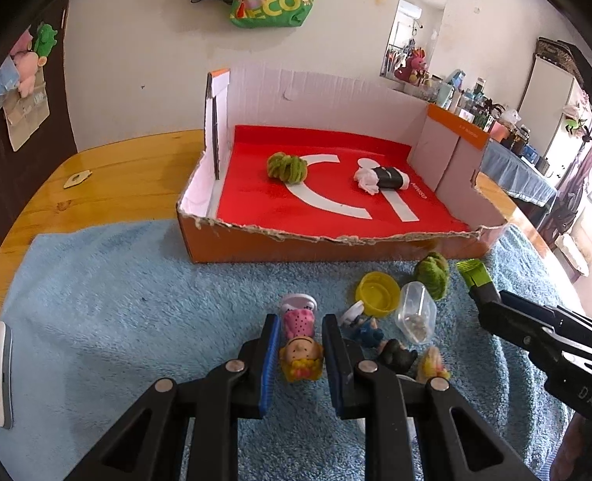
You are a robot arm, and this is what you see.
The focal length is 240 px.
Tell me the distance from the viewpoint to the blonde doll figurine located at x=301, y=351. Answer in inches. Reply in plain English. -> From the lens, the blonde doll figurine located at x=301, y=351 is about 3.9 in away.
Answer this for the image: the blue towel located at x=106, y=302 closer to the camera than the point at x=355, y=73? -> yes
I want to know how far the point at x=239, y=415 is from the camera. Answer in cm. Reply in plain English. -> Relative to the camera, the point at x=239, y=415 sits at a depth of 6.1 cm.
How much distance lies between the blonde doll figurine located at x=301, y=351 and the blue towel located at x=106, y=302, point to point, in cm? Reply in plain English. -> distance from the blonde doll figurine located at x=301, y=351 to the blue towel located at x=106, y=302 is roughly 13.7 cm
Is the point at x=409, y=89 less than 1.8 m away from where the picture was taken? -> yes
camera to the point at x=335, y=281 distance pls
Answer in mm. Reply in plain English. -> The camera sees the point at x=335, y=281 at a depth of 160 mm.
